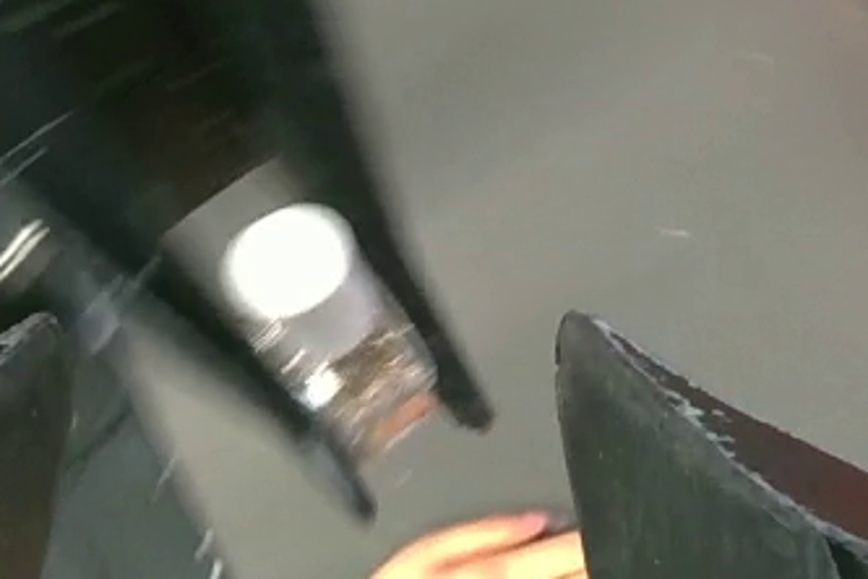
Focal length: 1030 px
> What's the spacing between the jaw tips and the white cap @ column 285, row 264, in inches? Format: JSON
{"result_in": 0.5}
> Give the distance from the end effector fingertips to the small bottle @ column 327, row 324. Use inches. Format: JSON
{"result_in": 0.2}
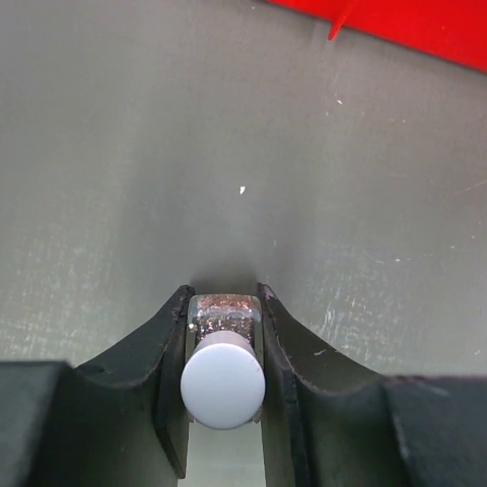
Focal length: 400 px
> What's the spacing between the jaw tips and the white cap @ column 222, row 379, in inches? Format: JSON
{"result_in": 2.5}
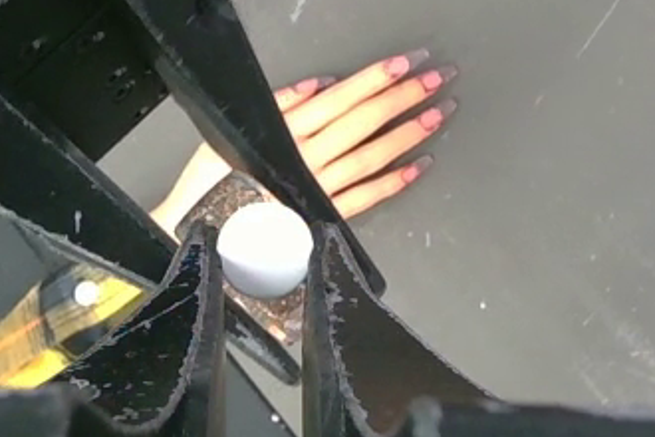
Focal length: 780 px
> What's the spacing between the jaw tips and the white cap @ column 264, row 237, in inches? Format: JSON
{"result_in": 1.0}
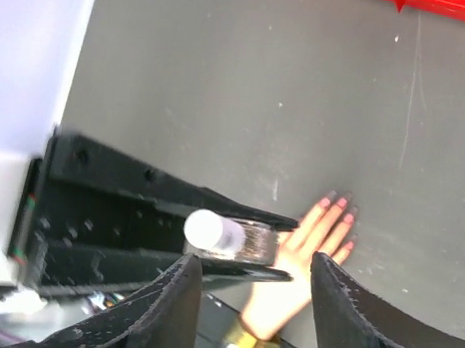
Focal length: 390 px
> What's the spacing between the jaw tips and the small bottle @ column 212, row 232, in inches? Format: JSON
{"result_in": 0.9}
